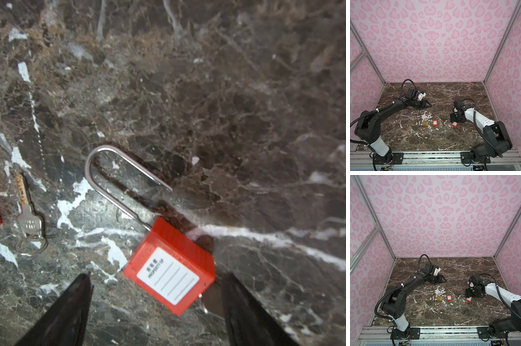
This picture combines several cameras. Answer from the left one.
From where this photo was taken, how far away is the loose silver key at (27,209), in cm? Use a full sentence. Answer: The camera is separated from the loose silver key at (27,209) by 14.1 centimetres.
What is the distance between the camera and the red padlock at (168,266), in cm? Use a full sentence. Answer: In this image, the depth of the red padlock at (168,266) is roughly 11.6 centimetres.
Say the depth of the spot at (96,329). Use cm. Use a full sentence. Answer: The range from the camera to the spot at (96,329) is 16.9 centimetres.
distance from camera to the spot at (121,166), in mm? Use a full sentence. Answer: The range from the camera to the spot at (121,166) is 126 millimetres.
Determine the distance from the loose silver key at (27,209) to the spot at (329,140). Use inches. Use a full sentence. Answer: A straight line from the loose silver key at (27,209) to the spot at (329,140) would be 7.9 inches long.
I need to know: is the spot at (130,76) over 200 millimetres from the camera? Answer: No.
